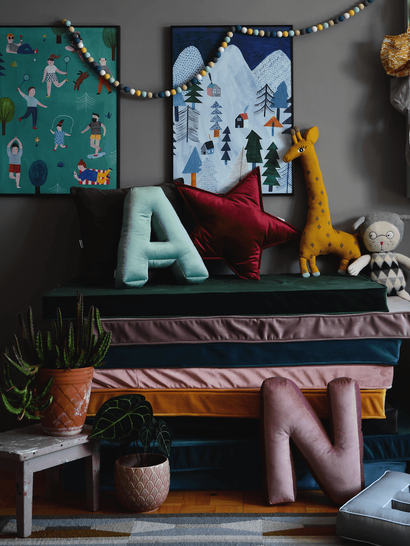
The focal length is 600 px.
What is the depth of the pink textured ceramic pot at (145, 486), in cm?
194.7
